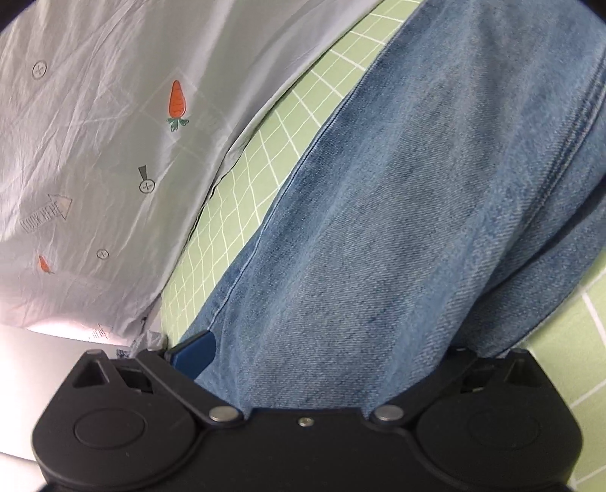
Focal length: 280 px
(1) How far off is pixel (342,340) from whoever took this picture?
Solution: 15.5 cm
(2) How far from the camera would you say pixel (148,229) is?
Solution: 44.3 cm
(3) Which is at a greater distance from the camera, pixel (114,318) or pixel (290,115)?
Solution: Pixel (114,318)
